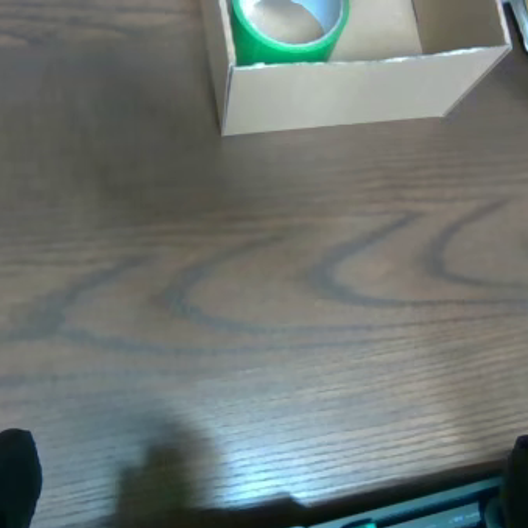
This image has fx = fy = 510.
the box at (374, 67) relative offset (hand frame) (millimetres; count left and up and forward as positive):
-67, 53, 280
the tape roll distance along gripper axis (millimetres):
321
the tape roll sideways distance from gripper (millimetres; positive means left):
7
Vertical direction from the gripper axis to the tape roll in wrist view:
up
